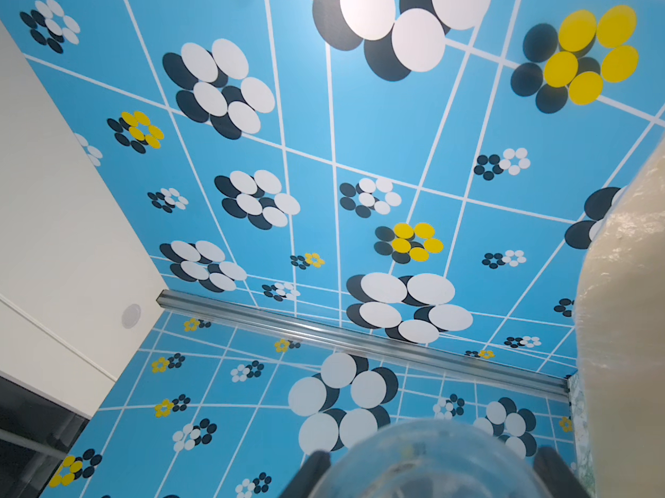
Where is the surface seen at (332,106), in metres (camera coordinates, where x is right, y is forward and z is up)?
(0.005, 0.451, 0.161)

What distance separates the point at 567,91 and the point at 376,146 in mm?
228

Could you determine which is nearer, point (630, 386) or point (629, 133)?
point (630, 386)

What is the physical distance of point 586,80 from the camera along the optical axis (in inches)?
12.61

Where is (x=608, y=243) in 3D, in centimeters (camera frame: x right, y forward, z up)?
(18.6, 20.6, 0.4)

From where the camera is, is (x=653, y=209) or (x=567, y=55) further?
(x=567, y=55)

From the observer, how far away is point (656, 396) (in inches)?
6.62

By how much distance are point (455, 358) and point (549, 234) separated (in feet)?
1.26

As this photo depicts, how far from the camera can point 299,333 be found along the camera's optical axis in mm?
835

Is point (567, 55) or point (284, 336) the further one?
point (284, 336)

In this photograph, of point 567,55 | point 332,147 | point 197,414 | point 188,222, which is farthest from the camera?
point 197,414

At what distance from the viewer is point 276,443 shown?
728mm

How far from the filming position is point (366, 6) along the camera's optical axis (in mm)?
363

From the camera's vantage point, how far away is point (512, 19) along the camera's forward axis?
12.43 inches

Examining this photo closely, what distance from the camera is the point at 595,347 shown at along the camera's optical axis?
0.20 metres

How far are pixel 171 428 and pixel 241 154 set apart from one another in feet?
1.76

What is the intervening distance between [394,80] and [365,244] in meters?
0.26

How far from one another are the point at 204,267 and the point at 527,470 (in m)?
0.79

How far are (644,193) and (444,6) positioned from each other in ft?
0.83

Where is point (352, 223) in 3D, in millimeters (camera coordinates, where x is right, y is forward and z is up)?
(37, 575, 37)

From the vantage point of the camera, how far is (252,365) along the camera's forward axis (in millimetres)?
823

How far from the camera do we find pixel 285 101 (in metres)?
0.47

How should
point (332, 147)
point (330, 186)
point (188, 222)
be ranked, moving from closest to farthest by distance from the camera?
point (332, 147) → point (330, 186) → point (188, 222)
